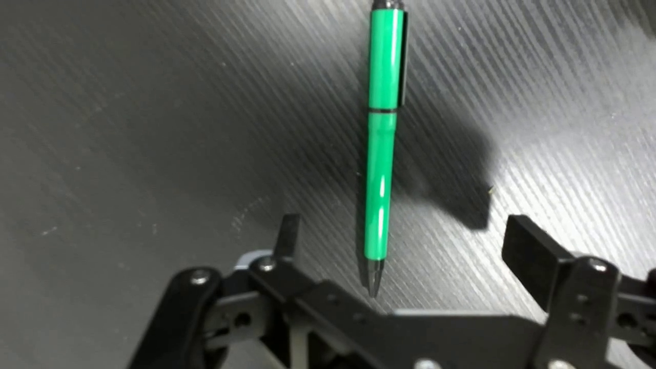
Prompt: How far away from the viewer does the green pen @ <380, 154> sit, in inches? Roughly is fine.
Response: 6 inches

Prompt: Work out how far pixel <241, 52> is from the camera's viewpoint. Report lengths in inches. Roughly is fine.
Response: 6 inches

Prompt: What is the distance between the camera and pixel <422, 288>, in inches? Roughly is fine.
Response: 7 inches

